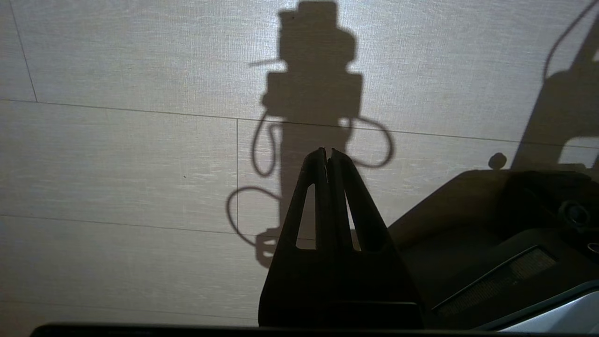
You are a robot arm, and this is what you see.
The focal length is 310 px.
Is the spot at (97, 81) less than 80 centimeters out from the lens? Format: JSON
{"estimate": true}
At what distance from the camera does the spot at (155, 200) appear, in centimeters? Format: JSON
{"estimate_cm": 48.8}
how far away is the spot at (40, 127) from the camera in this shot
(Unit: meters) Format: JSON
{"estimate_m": 0.446}
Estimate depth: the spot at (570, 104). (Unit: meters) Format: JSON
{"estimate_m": 0.415}
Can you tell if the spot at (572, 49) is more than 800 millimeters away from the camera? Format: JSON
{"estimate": false}
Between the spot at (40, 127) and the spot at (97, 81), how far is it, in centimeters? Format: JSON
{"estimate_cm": 12.4}
